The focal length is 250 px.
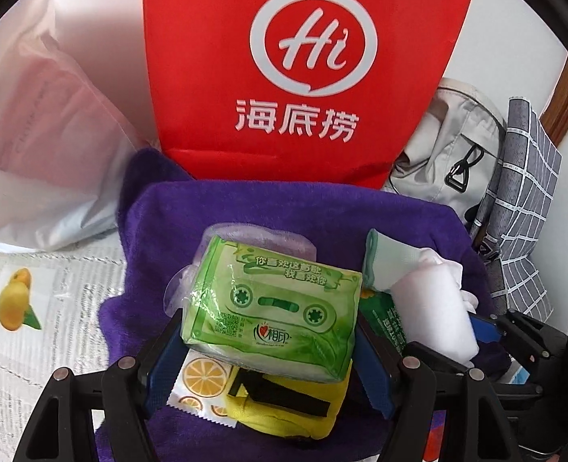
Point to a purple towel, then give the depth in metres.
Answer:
(175, 218), 0.179 metres

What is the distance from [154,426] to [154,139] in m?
0.22

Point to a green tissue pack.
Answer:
[276, 310]

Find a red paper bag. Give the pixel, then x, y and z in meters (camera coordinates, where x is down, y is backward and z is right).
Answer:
[304,68], at (-0.111, -0.143, 0.016)

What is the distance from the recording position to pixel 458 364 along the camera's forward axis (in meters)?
0.11

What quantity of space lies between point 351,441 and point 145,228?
20.4 cm

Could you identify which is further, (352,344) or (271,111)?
(271,111)

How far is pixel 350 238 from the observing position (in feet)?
0.75

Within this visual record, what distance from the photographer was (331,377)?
9.0 cm

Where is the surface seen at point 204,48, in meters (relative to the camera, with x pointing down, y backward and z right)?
(-0.119, -0.122, -0.048)

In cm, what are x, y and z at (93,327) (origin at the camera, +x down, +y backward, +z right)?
(7.3, -13.9, -14.7)

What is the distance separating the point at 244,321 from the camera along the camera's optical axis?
94 millimetres

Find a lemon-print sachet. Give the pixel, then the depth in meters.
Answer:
[200, 379], 0.129 meters

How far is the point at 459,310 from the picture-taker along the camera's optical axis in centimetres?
14.1

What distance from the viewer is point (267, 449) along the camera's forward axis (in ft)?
0.34

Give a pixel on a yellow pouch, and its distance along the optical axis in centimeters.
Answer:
(288, 411), 11.3 centimeters

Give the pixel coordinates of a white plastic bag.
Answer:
(42, 129)

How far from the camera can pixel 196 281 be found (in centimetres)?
10.0

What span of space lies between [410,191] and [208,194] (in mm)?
239

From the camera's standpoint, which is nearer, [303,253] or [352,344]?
[352,344]

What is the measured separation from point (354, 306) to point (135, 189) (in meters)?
0.18

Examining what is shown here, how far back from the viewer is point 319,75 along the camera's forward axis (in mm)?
148

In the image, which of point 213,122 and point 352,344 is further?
point 213,122
